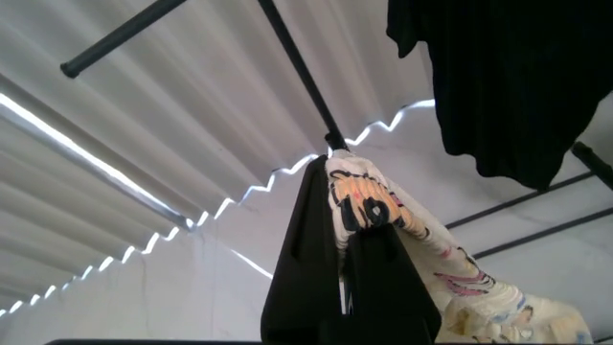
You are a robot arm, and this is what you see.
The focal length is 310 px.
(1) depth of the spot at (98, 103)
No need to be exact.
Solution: 47 in
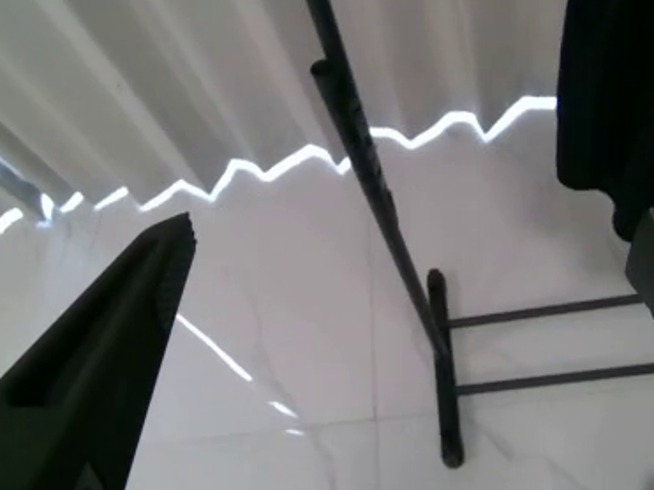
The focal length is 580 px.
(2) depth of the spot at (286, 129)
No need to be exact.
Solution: 59 in
